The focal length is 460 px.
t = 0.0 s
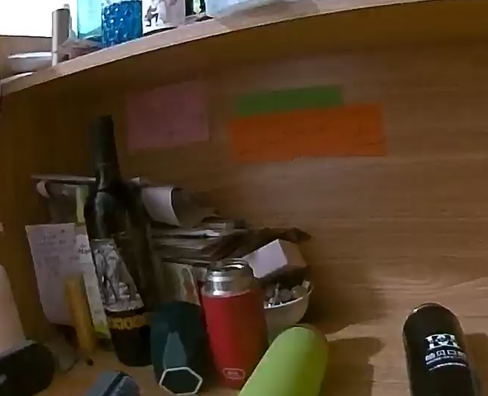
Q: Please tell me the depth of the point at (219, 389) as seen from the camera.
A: Approx. 17.7 inches
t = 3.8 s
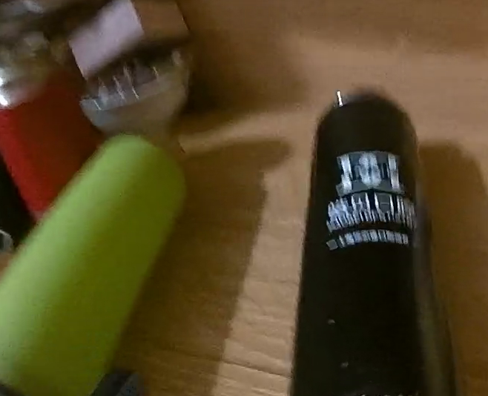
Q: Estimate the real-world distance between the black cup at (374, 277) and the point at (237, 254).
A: Approx. 4.7 inches
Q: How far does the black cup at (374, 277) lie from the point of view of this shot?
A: Approx. 6.0 inches
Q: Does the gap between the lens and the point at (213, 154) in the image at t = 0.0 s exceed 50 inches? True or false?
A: False
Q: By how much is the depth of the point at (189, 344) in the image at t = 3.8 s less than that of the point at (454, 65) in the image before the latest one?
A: 10.3 inches
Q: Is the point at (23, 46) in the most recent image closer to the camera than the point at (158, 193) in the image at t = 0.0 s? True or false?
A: True
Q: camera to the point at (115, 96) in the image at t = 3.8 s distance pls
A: Approx. 13.5 inches
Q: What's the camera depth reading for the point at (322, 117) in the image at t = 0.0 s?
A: Approx. 22.2 inches
